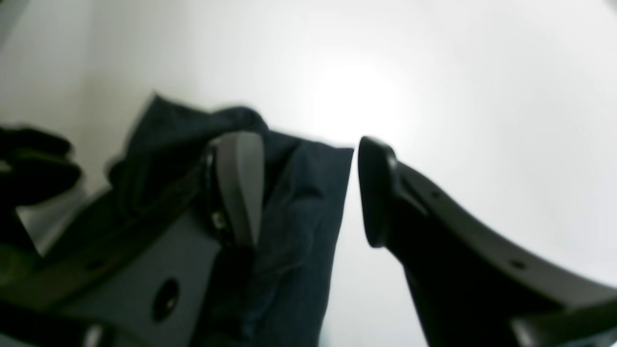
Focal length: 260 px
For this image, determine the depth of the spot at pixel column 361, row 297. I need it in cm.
Around 19.6 centimetres.

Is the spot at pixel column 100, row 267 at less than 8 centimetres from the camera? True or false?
True.

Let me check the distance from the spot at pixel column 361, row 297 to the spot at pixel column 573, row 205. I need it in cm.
It comes to 19.0 centimetres.

